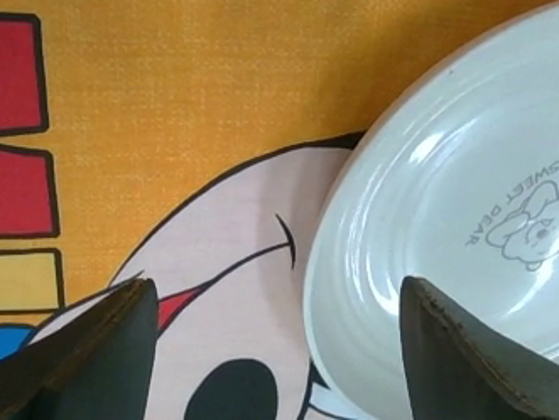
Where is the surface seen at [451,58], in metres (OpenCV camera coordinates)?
(0.050, -0.045, 0.193)

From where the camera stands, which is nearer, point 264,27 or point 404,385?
point 264,27

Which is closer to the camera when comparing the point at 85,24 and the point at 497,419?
the point at 497,419

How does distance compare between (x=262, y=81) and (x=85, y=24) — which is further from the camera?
(x=262, y=81)

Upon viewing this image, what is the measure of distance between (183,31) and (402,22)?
68 mm

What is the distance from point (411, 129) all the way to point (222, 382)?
0.439 feet

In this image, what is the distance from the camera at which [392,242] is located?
247mm

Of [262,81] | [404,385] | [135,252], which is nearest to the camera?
[262,81]

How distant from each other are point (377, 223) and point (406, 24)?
0.072 m

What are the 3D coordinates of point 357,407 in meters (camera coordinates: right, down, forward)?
(0.031, 0.079, 0.263)

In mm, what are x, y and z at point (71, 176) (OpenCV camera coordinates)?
(-66, -11, 209)

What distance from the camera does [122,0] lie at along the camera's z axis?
0.600 feet

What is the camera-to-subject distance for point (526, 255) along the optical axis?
26.9 cm

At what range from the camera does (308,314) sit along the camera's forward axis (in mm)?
229

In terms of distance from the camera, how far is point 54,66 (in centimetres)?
18.9

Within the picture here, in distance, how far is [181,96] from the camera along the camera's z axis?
8.01 inches

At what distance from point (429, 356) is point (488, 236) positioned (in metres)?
0.152

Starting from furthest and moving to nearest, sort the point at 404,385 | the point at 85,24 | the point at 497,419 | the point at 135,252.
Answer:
1. the point at 404,385
2. the point at 135,252
3. the point at 85,24
4. the point at 497,419

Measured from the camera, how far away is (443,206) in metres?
0.244

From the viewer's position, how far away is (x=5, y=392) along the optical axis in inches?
3.26

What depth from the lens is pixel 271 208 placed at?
0.232 m

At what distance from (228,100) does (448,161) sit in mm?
81

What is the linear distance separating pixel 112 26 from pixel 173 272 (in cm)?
9.2
